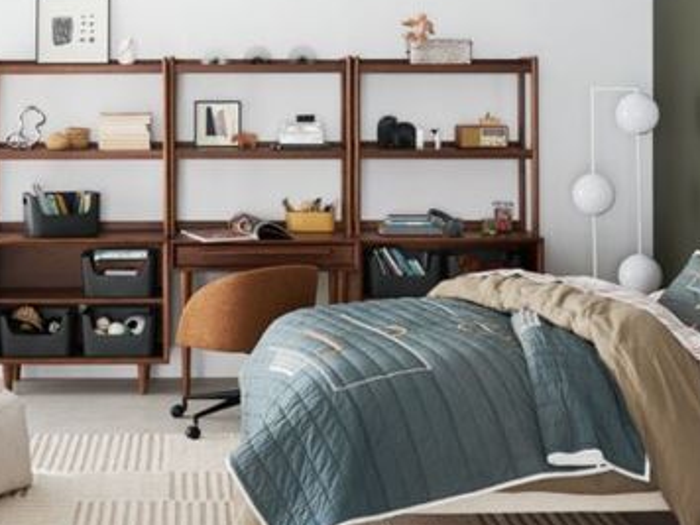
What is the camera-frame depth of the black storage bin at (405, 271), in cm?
728.9
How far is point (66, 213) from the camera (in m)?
7.266
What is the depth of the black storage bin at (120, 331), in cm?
721.5
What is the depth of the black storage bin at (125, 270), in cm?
719.5
